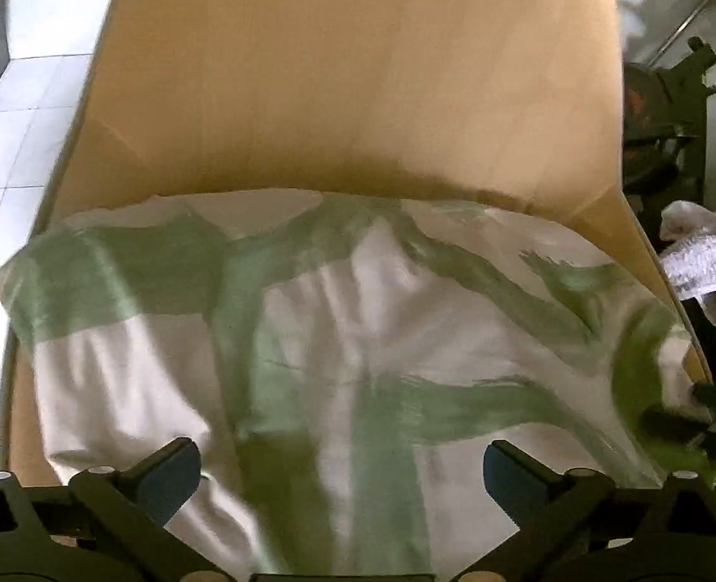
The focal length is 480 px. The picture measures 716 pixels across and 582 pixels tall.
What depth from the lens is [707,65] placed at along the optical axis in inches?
38.96

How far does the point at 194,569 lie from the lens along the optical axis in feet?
0.193

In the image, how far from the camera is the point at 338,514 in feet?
0.617

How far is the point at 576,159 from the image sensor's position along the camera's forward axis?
401 millimetres

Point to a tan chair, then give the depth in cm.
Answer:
(358,69), 32.5 cm

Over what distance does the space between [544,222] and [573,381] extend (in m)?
0.146

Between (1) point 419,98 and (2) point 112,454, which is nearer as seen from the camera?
(2) point 112,454

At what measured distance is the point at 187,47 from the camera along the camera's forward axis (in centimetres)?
26.7

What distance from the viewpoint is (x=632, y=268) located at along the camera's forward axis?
1.243 ft

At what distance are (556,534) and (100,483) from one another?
0.088 m

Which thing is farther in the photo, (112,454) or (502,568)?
(112,454)

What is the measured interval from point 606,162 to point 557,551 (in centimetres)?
43.4

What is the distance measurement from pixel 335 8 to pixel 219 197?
15.9 centimetres

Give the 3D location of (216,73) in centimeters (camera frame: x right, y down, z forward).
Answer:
(-9.3, -14.9, 28.8)

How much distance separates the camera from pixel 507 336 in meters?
0.254

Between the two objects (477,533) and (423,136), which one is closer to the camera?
(477,533)

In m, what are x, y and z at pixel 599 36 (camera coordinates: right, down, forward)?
(0.220, -0.237, 0.347)

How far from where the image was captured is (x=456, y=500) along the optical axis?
199 millimetres
